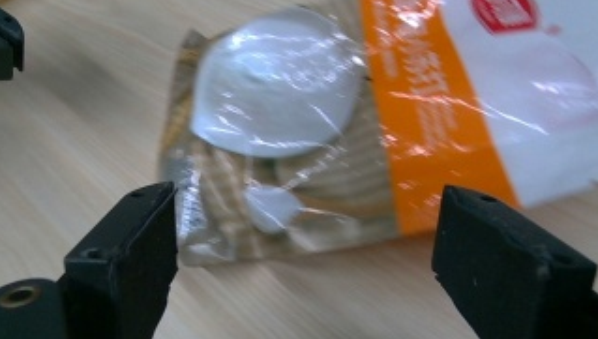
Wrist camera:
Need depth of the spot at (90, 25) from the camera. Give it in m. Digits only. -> 0.293
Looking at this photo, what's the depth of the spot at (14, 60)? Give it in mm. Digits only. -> 175
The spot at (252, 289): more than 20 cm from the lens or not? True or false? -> False.
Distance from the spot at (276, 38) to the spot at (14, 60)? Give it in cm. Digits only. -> 12.2
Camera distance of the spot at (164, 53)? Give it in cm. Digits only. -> 26.1
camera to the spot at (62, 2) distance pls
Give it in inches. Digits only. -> 12.5
